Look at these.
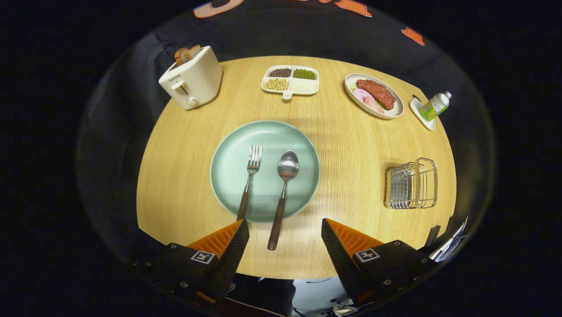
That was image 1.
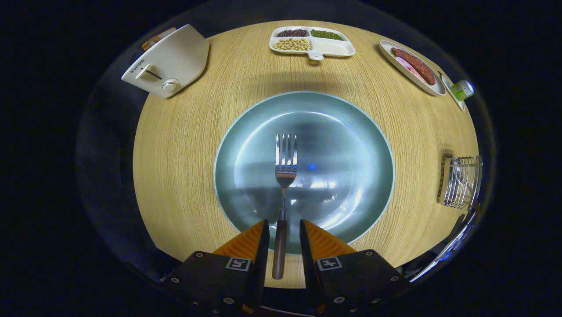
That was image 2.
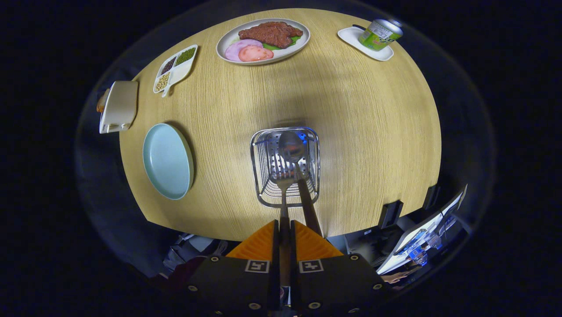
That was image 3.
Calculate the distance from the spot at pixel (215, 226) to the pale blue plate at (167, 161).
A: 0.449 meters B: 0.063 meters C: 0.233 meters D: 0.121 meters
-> C
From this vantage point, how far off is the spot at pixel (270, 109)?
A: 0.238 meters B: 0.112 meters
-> A
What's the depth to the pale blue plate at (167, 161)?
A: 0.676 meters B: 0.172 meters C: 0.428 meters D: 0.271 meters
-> D
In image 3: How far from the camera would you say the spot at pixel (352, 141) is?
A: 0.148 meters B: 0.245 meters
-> B
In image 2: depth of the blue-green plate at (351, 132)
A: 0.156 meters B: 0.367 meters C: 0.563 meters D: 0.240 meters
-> A
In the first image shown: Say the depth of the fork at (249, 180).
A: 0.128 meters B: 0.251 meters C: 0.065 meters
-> B
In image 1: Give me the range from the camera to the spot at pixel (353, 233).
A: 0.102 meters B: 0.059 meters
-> A
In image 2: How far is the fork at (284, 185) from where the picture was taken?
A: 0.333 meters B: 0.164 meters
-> B
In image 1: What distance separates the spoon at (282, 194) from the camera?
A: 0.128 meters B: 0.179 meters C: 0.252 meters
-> C
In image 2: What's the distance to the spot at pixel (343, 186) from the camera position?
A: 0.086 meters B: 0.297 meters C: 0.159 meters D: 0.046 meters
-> C
